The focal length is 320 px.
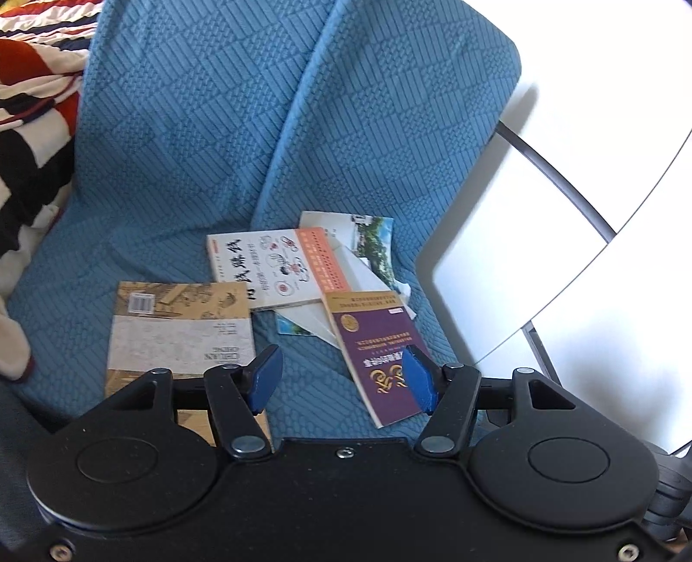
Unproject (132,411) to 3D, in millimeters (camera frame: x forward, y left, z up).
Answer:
(63, 53, -34)

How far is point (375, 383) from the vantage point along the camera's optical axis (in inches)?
17.43

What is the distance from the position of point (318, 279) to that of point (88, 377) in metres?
0.38

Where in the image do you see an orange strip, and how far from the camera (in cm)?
[323,259], 56.5 cm

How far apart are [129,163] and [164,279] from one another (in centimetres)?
22.1

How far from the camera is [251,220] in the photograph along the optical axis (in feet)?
1.82

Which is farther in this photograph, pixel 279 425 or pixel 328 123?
pixel 328 123

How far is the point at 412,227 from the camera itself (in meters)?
0.66

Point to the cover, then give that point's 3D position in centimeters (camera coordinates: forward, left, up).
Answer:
(182, 329), at (37.4, 20.6, -6.8)

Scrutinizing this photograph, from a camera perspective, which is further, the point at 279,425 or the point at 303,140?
the point at 303,140

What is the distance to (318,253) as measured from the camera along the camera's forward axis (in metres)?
0.57

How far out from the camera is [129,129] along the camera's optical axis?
400 mm

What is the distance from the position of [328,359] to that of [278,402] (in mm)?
106

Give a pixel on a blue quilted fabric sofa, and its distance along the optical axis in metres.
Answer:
[182,164], 0.468 metres

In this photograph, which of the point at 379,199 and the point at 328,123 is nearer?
the point at 328,123

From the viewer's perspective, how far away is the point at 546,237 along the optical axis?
524mm

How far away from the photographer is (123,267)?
39.7 centimetres

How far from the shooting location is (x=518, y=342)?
562mm

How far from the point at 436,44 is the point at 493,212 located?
36.8cm

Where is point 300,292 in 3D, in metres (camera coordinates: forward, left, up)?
(0.503, 0.068, -0.027)
